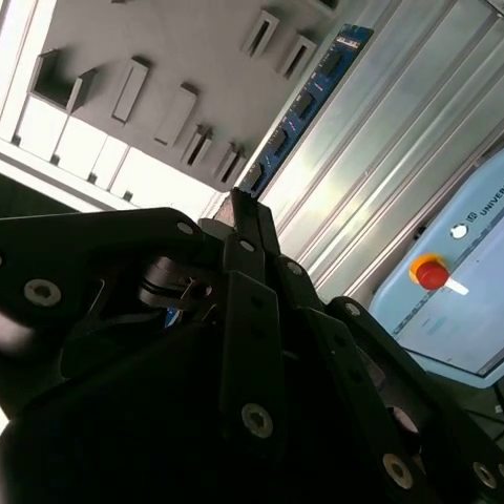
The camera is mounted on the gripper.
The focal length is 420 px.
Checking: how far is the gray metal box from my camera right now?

around 14.4 inches

